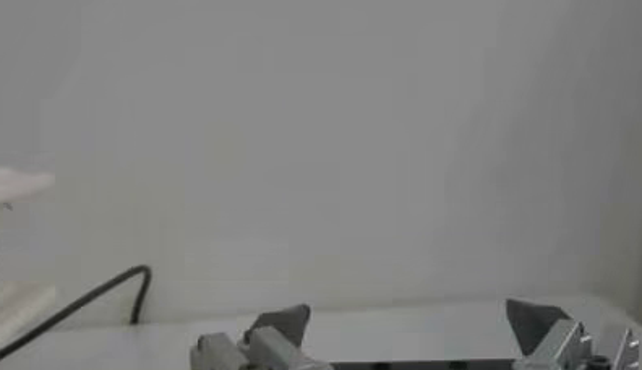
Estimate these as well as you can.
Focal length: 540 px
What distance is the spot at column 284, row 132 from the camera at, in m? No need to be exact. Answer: 0.56 m
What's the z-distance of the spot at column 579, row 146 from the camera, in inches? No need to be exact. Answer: 23 in
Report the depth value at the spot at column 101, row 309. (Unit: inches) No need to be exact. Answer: 23 in
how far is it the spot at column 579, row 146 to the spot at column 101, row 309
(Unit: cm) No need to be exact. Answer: 55 cm
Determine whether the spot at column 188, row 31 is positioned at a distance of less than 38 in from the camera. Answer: yep
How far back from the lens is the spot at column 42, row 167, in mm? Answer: 558 mm
